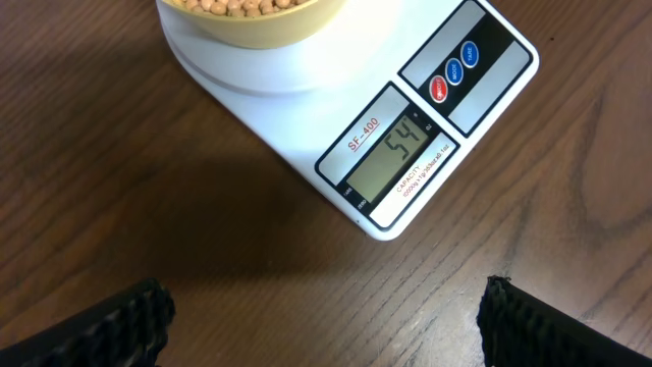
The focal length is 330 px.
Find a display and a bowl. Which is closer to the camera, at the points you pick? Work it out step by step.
Display: pixel (388, 158), depth ≈ 18.6 cm
Bowl: pixel (277, 30), depth ≈ 14.8 cm
Comparison: 14.8 < 18.6
Closer: bowl
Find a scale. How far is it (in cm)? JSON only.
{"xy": [372, 101], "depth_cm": 18.7}
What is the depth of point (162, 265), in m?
0.195
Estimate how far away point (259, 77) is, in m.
0.180
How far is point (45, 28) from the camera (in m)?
0.218
